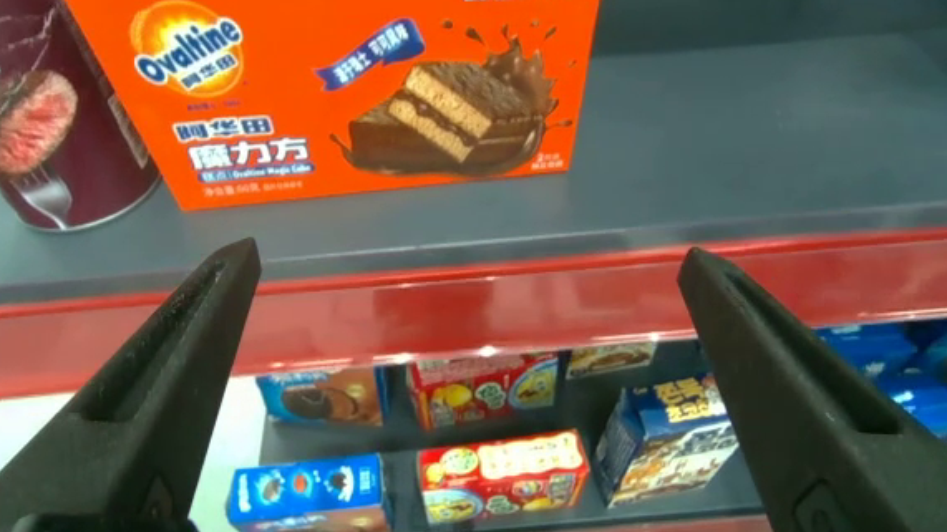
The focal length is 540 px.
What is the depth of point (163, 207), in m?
0.23
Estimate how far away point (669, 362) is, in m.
0.59
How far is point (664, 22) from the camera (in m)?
0.31
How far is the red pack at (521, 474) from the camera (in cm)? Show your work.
Actual size ≈ 14.3 cm
Opposite edges: (422, 488), (588, 465)
Size in the image = √((588 - 422)² + (488 - 465)²) = 168 px
Distance from the camera = focal length · actual size / size in the image = 540 · 14.3 / 168 = 46.0 cm
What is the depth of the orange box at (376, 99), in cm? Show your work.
Actual size ≈ 16.8 cm
Opposite edges: (121, 99), (581, 99)
Size in the image = 581 - 121 = 460 px
Distance from the camera = focal length · actual size / size in the image = 540 · 16.8 / 460 = 19.7 cm
